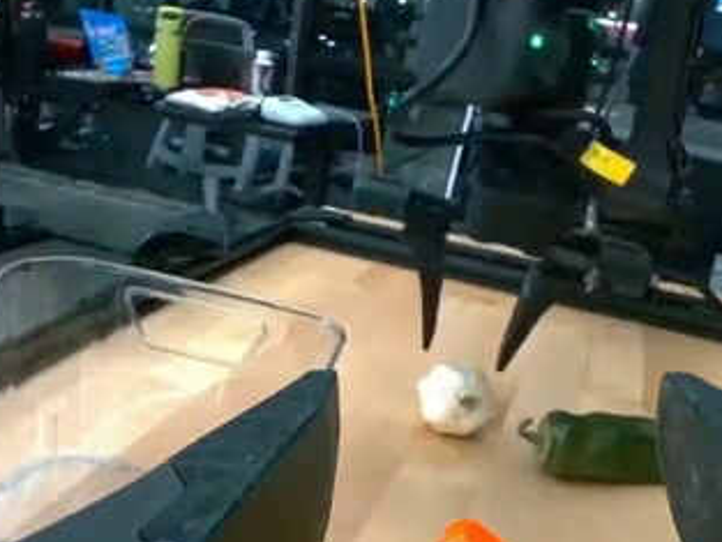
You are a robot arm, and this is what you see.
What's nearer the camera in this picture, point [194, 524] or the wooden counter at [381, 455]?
Point [194, 524], by the look of it.
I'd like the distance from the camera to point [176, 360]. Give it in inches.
Close to 21.3 inches.
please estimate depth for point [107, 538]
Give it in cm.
Estimated at 6.3 centimeters.
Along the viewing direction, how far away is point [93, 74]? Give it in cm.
I'd estimate 235.6 centimeters.
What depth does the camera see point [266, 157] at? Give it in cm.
I'd say 314.1 centimeters.
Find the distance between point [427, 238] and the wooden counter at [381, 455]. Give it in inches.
Roughly 5.3 inches.
